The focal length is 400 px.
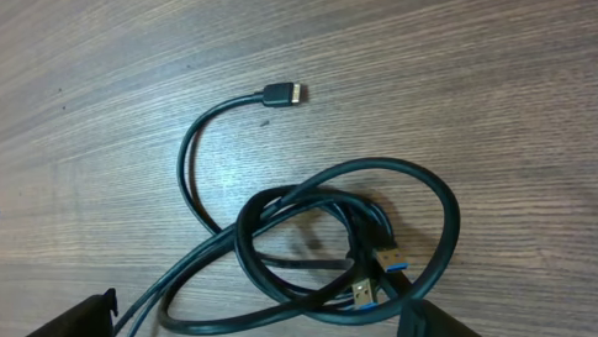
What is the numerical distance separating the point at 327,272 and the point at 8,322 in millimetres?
388

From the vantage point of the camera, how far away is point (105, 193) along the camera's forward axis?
34.7cm

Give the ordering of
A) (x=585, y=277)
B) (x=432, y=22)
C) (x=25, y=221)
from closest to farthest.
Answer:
(x=585, y=277) < (x=432, y=22) < (x=25, y=221)

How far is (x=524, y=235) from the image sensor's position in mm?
209

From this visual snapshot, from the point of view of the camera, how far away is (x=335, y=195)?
9.27 inches

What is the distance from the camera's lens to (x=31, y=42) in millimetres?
411

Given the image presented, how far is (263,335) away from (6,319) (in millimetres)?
335

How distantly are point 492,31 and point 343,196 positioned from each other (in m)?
0.117

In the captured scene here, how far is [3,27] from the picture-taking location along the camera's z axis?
0.440 metres

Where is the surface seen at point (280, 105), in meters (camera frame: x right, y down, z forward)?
(-0.013, -0.042, 0.266)

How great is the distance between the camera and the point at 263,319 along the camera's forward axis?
21.6 cm

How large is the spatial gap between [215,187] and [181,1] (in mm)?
153

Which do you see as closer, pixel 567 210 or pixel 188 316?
pixel 567 210

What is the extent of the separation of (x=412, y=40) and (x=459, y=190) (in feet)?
0.292

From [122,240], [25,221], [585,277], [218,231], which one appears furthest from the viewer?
[25,221]

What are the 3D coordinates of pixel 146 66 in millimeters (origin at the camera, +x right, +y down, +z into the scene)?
(-131, -87, 331)

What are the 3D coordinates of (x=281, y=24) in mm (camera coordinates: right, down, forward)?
(-12, -99, 274)

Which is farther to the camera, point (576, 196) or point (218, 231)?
point (218, 231)

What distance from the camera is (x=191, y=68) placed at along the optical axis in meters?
0.308

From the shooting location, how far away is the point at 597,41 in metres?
0.200

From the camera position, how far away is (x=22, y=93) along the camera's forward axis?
0.414m

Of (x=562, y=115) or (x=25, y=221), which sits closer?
(x=562, y=115)

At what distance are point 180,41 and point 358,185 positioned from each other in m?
0.186
